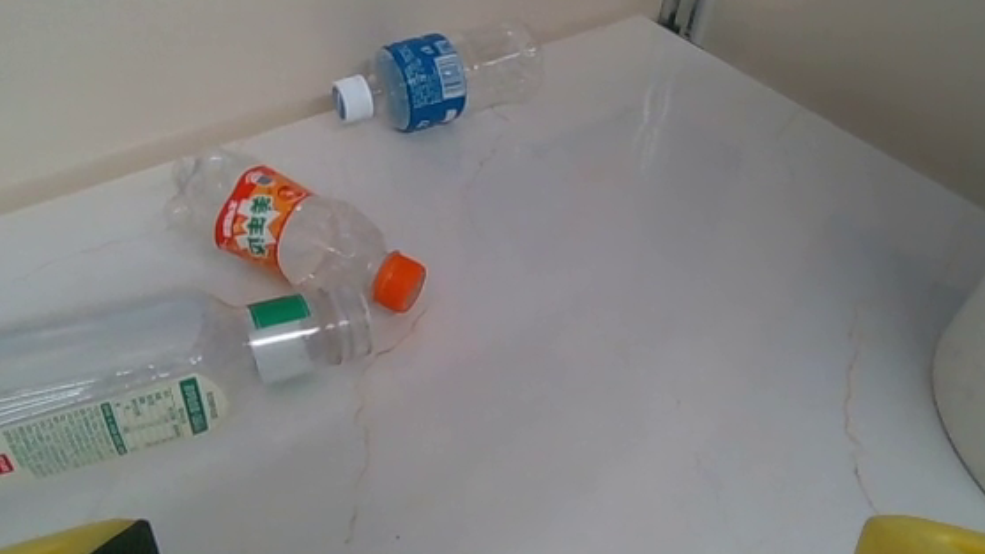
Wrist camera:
From the camera's point of view, is the white printed label or the orange cap farther away? The orange cap
What's the orange cap's width? 2.5cm
